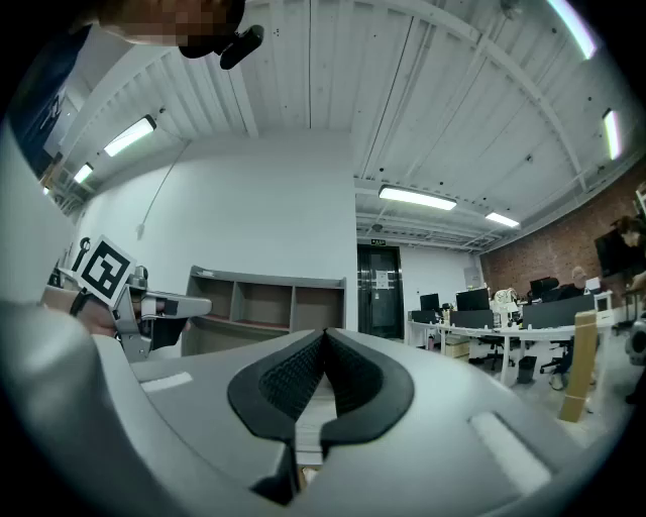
Operator: Guess how far the surface at (450,317) is from the lens.
Robot: 6.4 ft
Operator: depth from camera for the surface at (347,270)
Robot: 2.9 ft
Operator: depth check: the surface at (429,329) vs the surface at (332,283), which is farther
Robot: The surface at (429,329)
Operator: depth of the surface at (418,137)
Robot: 4.4 ft
Operator: Please compare the surface at (433,176) and the surface at (204,220) and say which is nearer to the camera.
Robot: The surface at (204,220)
